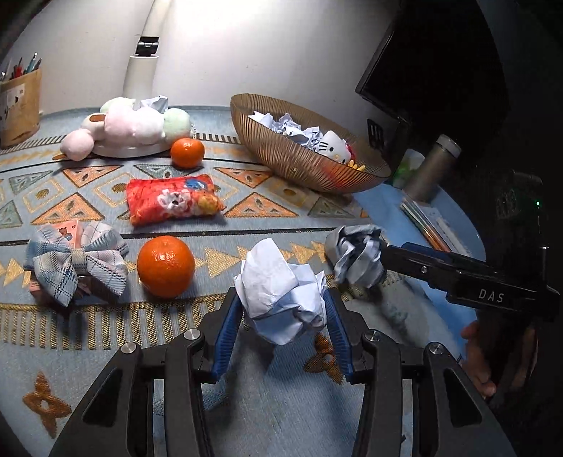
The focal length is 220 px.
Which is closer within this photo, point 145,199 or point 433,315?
point 145,199

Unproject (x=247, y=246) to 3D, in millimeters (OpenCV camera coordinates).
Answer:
(-29, 16, 189)

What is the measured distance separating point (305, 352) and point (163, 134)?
0.263 meters

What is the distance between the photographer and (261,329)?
0.319 ft

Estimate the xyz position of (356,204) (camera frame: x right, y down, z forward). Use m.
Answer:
(0.120, -0.038, 0.337)

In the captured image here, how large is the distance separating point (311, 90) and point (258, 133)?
0.282 m

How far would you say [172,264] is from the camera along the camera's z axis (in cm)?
11.6

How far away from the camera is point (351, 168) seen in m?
0.220

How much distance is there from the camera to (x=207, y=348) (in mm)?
68

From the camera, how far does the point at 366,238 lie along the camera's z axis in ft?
0.604

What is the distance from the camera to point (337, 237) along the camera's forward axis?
202 millimetres

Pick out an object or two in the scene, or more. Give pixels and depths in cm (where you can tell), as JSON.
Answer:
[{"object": "metal flask", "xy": [430, 165], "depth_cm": 44.7}, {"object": "patterned mat", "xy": [86, 197]}, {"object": "white crumpled paper ball", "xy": [280, 291], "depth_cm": 9.7}, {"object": "plaid bow", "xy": [74, 262]}, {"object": "red snack bag", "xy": [172, 203], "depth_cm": 16.6}]

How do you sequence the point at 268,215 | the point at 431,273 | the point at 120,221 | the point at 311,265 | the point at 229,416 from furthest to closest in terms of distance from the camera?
1. the point at 268,215
2. the point at 311,265
3. the point at 120,221
4. the point at 431,273
5. the point at 229,416

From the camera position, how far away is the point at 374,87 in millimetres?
329

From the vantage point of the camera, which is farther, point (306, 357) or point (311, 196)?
point (311, 196)

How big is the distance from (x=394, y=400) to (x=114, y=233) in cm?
17.9

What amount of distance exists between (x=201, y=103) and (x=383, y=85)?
0.350 meters

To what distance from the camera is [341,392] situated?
12.0 centimetres
